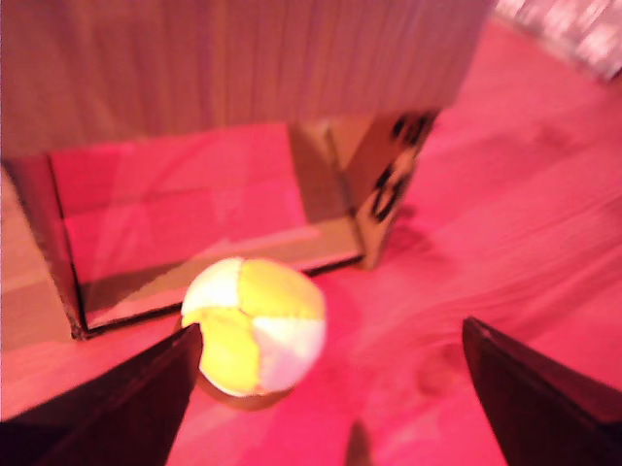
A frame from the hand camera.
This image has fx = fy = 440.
### Compute the depth of the spot at pixel (31, 183) in camera coordinates.
Options: 13 cm | 27 cm
13 cm

### How far off is the spot at pixel (366, 419) from whoever took this picture?
Options: 13 cm | 19 cm | 44 cm | 29 cm
19 cm

### Camera distance of the spot at pixel (281, 406)?
Options: 9 cm | 28 cm | 13 cm | 19 cm
19 cm

### Find the distance between the spot at pixel (39, 328) and the camera.
Options: 12 cm | 20 cm | 7 cm
20 cm

